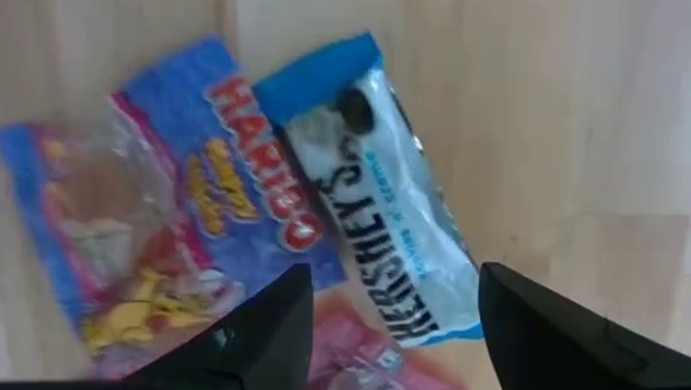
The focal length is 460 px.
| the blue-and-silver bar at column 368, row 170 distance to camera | 4.4 in |
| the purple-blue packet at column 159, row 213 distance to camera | 4.7 in |
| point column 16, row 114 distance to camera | 4.8 in |
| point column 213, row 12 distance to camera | 4.6 in |
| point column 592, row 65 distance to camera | 4.9 in |
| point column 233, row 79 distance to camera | 4.6 in |
